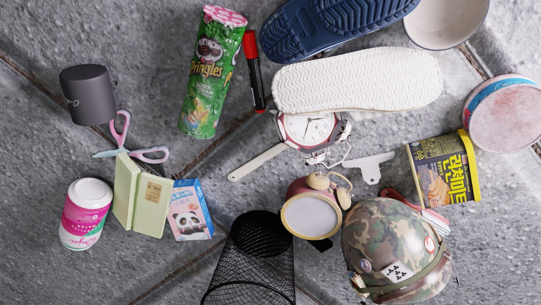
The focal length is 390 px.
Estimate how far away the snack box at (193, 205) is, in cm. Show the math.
Edge pixels: (176, 179), (195, 240)
Actual size parallel to the image plane ≈ 13.9 cm
Apparent size = √((195 - 176)² + (240 - 179)²) = 64 px
Distance from the camera = focal length · actual size / apparent size = 390 · 13.9 / 64 = 84.7 cm
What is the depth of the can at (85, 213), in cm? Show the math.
Edge pixels: (94, 177), (77, 250)
Actual size parallel to the image plane ≈ 16.5 cm
Apparent size = √((94 - 77)² + (250 - 177)²) = 75 px
Distance from the camera = focal length · actual size / apparent size = 390 · 16.5 / 75 = 85.8 cm
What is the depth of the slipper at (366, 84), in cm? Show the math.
Edge pixels: (272, 81), (442, 77)
Actual size parallel to the image plane ≈ 27.5 cm
Apparent size = √((442 - 272)² + (81 - 77)²) = 170 px
Distance from the camera = focal length · actual size / apparent size = 390 · 27.5 / 170 = 63.1 cm
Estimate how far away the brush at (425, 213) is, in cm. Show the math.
Edge pixels: (383, 188), (450, 231)
Actual size parallel to the image plane ≈ 16.3 cm
Apparent size = √((450 - 383)² + (231 - 188)²) = 80 px
Distance from the camera = focal length · actual size / apparent size = 390 · 16.3 / 80 = 79.5 cm
